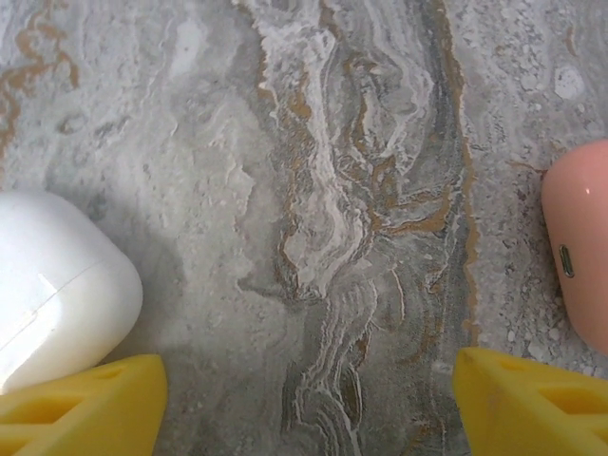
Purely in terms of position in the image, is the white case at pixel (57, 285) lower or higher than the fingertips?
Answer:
Higher
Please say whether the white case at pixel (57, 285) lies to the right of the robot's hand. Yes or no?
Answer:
No
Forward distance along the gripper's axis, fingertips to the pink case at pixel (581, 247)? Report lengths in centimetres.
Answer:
1.4
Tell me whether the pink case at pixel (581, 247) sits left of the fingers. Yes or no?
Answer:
No
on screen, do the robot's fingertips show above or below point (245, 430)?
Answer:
Above
